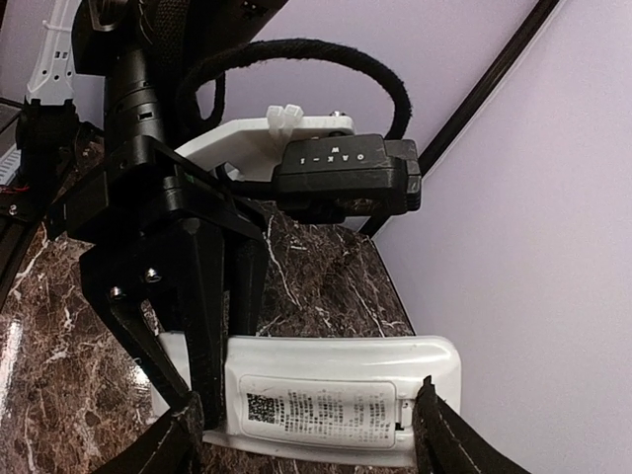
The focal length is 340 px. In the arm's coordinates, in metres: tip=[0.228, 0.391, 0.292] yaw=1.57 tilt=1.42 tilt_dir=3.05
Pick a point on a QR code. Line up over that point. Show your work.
QR code: pixel (264, 409)
Spot straight below the gripper: (269, 432)
Error right in the picture ≈ -0.003 m
Error up in the picture ≈ 0.008 m
Picture right, in the arm's axes = (cos(yaw), sin(yaw)) = (cos(1.57), sin(1.57)) = (0.001, 1.000)
Picture up, in the arm's axes = (-sin(yaw), cos(yaw)) = (-1.000, 0.001)
Move = error right · picture right + error up · picture up = -0.003 · (0.001, 1.000) + 0.008 · (-1.000, 0.001) = (-0.008, -0.003) m
Target = tip + move = (0.228, 0.391) + (-0.008, -0.003) = (0.220, 0.388) m
Length of the move = √((-0.008)² + (-0.003)²) = 0.009 m
Lined up already (within 0.02 m)? 0.009 < 0.02, so yes
